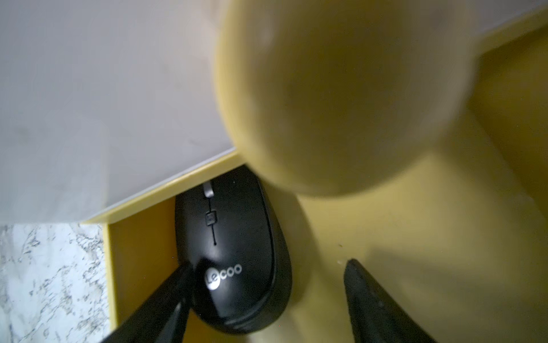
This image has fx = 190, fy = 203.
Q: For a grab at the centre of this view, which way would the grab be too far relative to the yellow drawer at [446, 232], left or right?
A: Left
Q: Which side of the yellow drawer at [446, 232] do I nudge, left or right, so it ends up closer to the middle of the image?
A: Right
